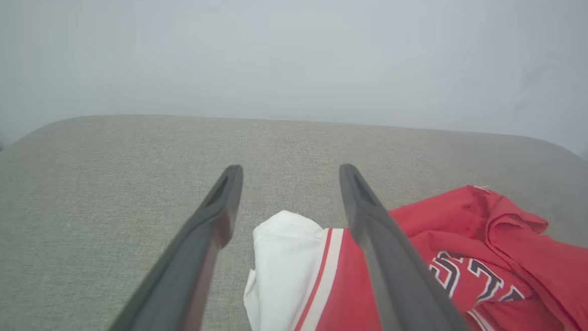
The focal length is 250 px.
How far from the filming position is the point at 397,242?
0.068 meters

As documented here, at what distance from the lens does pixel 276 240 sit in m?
0.230

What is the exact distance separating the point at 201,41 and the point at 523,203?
2.107 ft

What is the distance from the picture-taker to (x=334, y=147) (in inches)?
15.41

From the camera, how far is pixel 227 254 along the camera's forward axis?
229 millimetres

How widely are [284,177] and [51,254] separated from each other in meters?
0.238

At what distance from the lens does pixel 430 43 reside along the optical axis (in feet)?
1.825

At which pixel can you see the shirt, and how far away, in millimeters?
[532,263], 195 millimeters

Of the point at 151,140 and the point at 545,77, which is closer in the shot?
the point at 151,140

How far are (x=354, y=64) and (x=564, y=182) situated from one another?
17.92 inches

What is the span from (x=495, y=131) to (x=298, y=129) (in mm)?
671

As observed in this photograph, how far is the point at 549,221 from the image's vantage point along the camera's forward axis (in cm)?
29.9

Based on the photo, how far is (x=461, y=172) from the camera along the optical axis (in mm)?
370

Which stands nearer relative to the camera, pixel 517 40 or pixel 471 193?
pixel 471 193

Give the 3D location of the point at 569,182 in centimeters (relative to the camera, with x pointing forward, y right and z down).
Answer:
(38.5, 46.9, 3.0)

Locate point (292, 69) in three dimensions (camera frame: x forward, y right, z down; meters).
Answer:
(0.572, -0.005, -0.227)

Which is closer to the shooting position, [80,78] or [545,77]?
[80,78]

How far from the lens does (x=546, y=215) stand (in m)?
0.306
